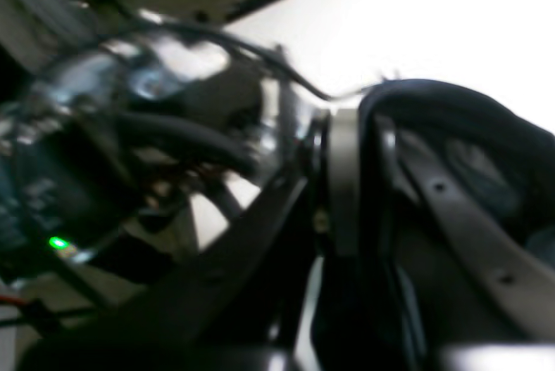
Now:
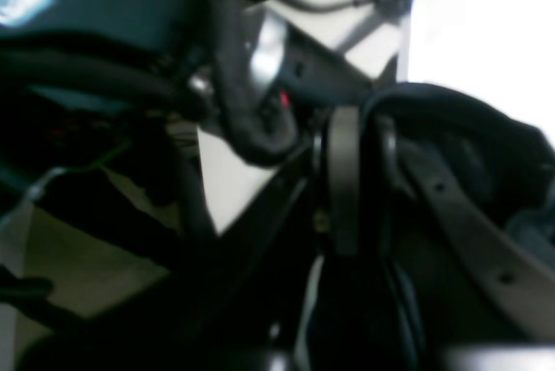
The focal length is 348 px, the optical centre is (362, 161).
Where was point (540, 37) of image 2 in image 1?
[501, 31]
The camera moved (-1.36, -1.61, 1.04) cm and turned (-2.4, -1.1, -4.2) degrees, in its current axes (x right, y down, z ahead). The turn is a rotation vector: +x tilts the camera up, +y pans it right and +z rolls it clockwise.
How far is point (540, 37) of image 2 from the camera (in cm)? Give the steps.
Same point in image 1: (501, 31)
Lens distortion: small
Without the rotation = (501, 31) rotated by (2.4, 1.1, 4.2) degrees = (521, 24)
Parallax in x = 521 − 540 = -19 px
Pixels from centre = 521 − 362 = 159 px
Depth = (focal length × move right − pixels from centre × move ahead) ÷ parallax = (348 × (-1.36) − 159 × 1.04) ÷ (-19) = (-473.28 − 165.36) ÷ (-19) = -638.64 ÷ (-19) = 33.6 cm
